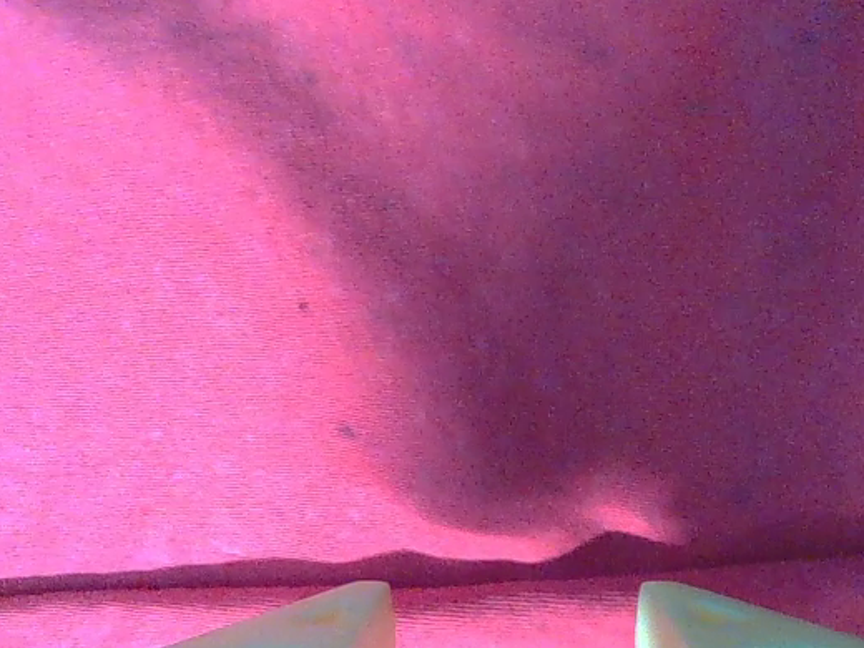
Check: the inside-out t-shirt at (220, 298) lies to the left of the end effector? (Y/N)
Y.
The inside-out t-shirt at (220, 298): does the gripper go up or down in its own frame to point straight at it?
The gripper should go up.
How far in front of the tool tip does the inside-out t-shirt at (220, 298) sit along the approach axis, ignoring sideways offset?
Around 1.4 in to go.
